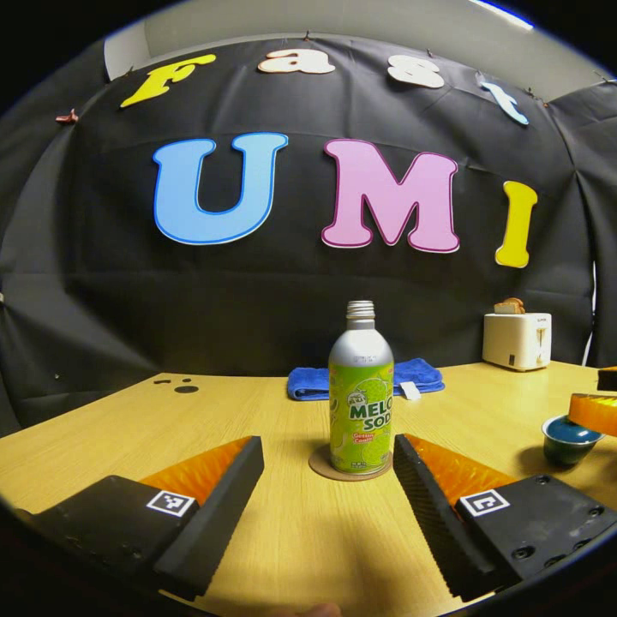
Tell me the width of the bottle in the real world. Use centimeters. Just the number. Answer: 5.4
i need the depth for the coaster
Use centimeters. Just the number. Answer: 24.3
